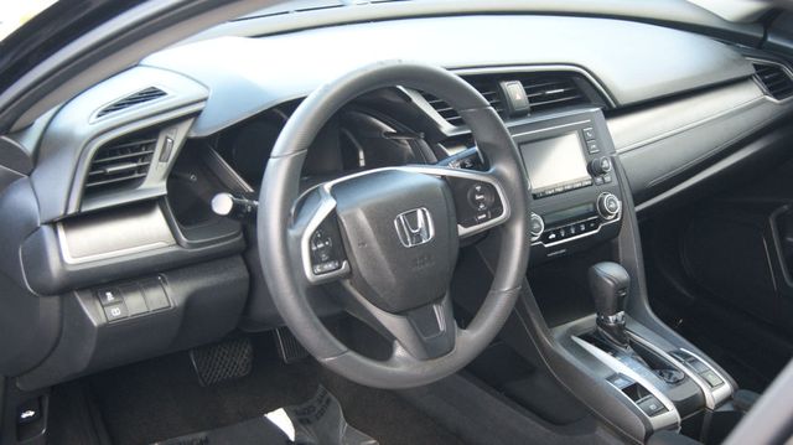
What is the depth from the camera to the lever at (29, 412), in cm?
115.0
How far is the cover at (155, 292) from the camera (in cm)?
106.9
